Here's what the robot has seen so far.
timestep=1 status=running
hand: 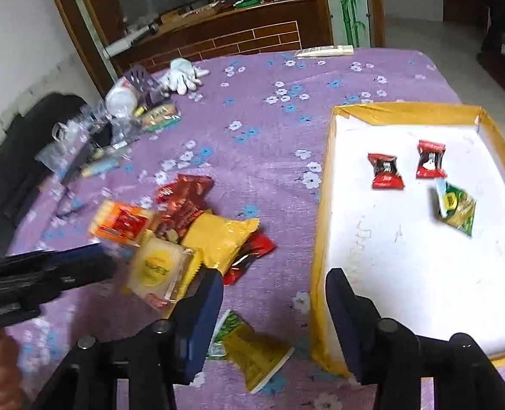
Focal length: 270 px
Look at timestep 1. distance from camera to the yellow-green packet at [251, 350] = 189 mm
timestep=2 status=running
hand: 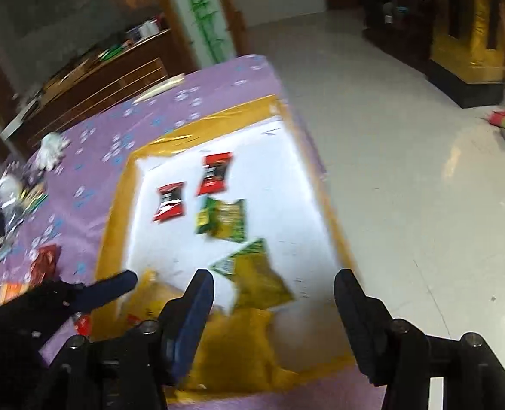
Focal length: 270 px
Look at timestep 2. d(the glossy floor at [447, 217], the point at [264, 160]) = 1075 mm
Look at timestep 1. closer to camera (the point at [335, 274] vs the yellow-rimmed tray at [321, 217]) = the point at [335, 274]
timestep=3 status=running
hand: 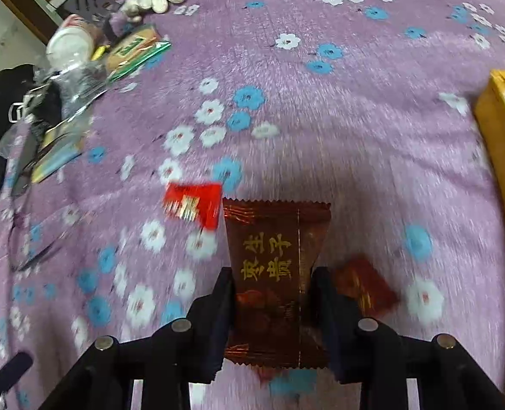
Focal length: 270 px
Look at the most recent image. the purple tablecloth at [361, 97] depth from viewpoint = 160 mm
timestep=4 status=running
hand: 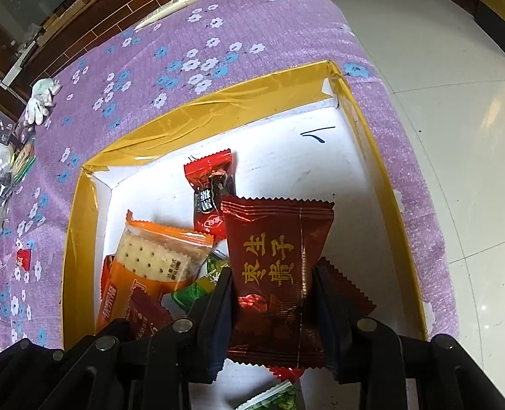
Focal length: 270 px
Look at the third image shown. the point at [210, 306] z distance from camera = 91 mm
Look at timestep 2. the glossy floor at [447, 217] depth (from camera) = 947 mm
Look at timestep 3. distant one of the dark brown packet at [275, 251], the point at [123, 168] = the point at [123, 168]
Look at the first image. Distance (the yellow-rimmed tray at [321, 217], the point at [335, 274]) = 126 mm
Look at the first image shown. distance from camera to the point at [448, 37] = 2276 mm
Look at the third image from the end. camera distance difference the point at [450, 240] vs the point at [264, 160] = 572 mm
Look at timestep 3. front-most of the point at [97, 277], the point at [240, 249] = the point at [240, 249]
